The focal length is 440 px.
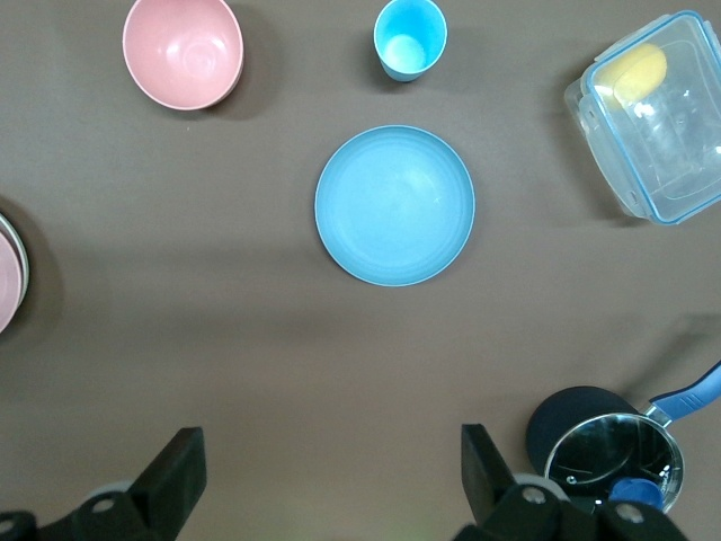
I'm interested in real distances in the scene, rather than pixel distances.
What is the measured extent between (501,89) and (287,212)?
30.9 centimetres

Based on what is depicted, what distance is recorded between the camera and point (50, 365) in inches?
23.97

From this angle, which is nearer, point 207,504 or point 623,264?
point 623,264

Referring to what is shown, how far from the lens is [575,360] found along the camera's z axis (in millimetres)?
597

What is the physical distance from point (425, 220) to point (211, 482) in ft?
1.607

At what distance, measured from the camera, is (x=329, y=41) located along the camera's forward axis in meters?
0.530

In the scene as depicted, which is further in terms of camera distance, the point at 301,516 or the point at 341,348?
the point at 301,516

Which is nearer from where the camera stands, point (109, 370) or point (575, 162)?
point (575, 162)

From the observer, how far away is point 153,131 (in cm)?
55.2

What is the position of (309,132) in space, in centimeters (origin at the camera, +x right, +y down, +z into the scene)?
(-6.8, -17.6, 54.9)

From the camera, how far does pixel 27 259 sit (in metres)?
0.566

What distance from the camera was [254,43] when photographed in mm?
532

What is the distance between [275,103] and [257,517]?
0.590 meters

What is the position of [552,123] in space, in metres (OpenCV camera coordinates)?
(0.237, -0.187, 0.543)

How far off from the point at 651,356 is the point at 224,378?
0.592 meters

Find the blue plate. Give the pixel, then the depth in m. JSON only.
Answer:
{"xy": [395, 206], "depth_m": 0.558}

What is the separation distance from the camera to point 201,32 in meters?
0.516

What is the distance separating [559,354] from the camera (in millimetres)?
596
